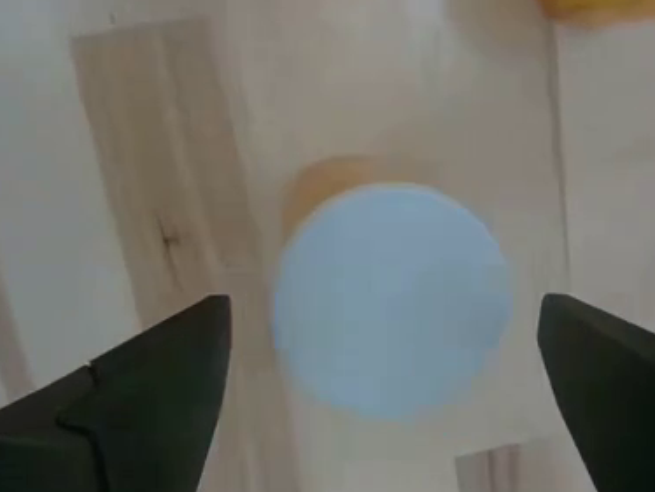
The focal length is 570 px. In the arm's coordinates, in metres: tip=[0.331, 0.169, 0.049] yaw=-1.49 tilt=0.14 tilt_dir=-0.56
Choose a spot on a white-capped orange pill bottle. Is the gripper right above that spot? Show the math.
White-capped orange pill bottle: at (387, 302)
Spot straight below the gripper: (388, 315)
Offset right in the picture ~ -0.001 m
Offset up in the picture ~ 0.004 m
Picture right, in the arm's axes = (cos(yaw), sin(yaw)) = (cos(-1.49), sin(-1.49)) = (0.081, -0.997)
Picture up, in the arm's axes = (-sin(yaw), cos(yaw)) = (0.997, 0.081)
Move = offset right * picture right + offset up * picture up = -0.001 * (0.081, -0.997) + 0.004 * (0.997, 0.081) = (0.004, 0.001) m
Target = tip + move = (0.331, 0.169) + (0.004, 0.001) = (0.335, 0.170) m
Distance to move = sqrt(0.004**2 + 0.001**2) = 0.004 m
Lined up (within 0.02 m)? 0.004 < 0.02, so yes
